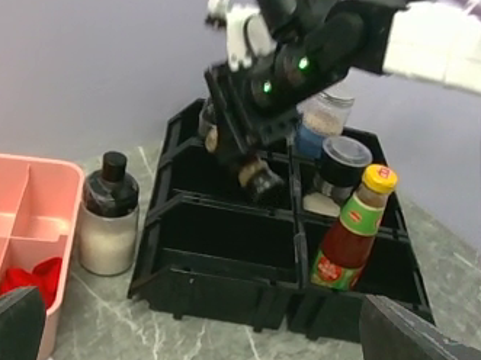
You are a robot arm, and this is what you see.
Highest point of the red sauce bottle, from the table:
19.6 cm
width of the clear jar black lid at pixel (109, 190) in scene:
5.4 cm
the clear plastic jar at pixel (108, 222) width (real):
5.9 cm
